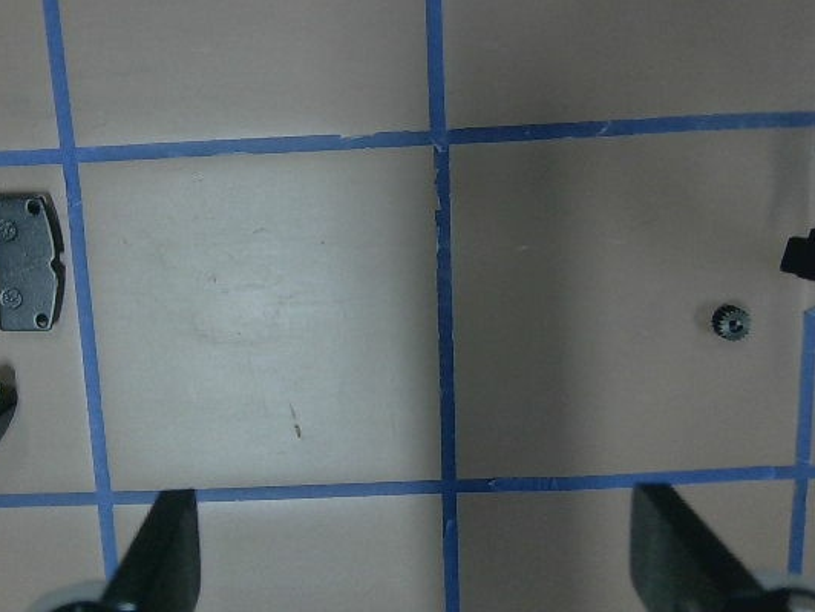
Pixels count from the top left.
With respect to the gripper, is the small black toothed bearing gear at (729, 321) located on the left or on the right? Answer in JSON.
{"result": "right"}
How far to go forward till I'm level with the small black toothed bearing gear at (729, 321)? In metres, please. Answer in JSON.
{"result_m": 0.31}
